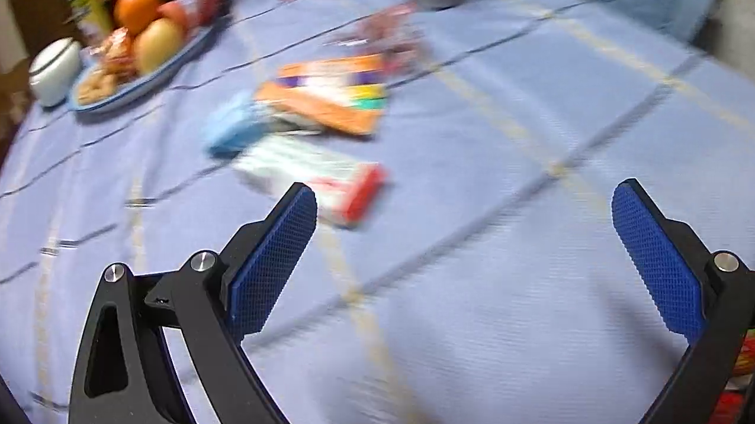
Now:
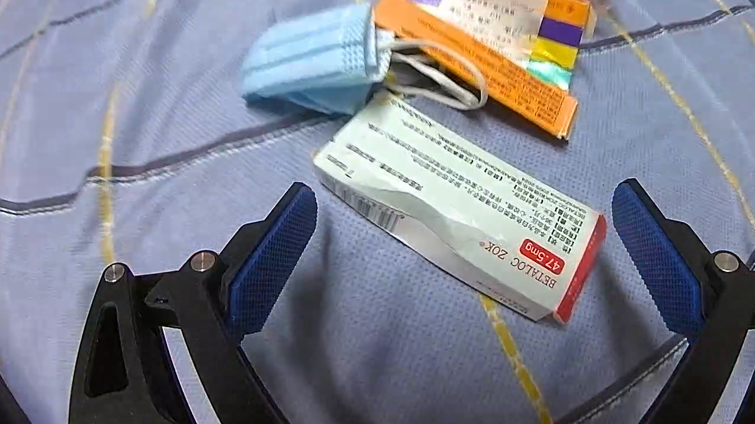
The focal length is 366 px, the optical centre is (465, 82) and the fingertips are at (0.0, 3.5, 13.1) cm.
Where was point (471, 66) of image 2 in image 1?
[308, 109]
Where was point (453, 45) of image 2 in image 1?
[302, 102]
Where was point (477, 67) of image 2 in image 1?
[317, 111]
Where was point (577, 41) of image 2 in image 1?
[385, 81]
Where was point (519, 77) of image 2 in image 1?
[343, 111]
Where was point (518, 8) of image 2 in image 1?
[344, 72]
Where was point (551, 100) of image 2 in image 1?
[363, 118]
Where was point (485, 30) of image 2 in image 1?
[324, 90]
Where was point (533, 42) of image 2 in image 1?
[355, 89]
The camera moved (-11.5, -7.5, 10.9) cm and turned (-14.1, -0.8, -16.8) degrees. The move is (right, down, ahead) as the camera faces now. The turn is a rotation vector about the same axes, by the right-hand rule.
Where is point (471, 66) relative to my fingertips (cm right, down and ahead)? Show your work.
Same point in image 1: (308, 109)
Lens distortion: too large to triangulate
Estimated depth ≈ 15.8 cm
Right of the camera = (x - centre x) · depth / focal length = (471 - 465) · 15.8 / 366 = 0.3 cm
Down from the camera = (y - centre y) · depth / focal length = (66 - 82) · 15.8 / 366 = -0.7 cm
Offset = (right, down, depth) - fingertips = (0.3, -0.7, 15.8) - (0.0, 3.5, 13.1) = (0.3, -4.2, 2.7) cm
Between the fingers? no
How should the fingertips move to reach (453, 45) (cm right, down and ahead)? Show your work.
Same point in image 1: (302, 102)
Lens distortion: too large to triangulate
Estimated depth ≈ 16.1 cm
Right of the camera = (x - centre x) · depth / focal length = (453 - 465) · 16.1 / 366 = -0.5 cm
Down from the camera = (y - centre y) · depth / focal length = (45 - 82) · 16.1 / 366 = -1.6 cm
Offset = (right, down, depth) - fingertips = (-0.5, -1.6, 16.1) - (0.0, 3.5, 13.1) = (-0.5, -5.1, 3.0) cm
Between the fingers? no
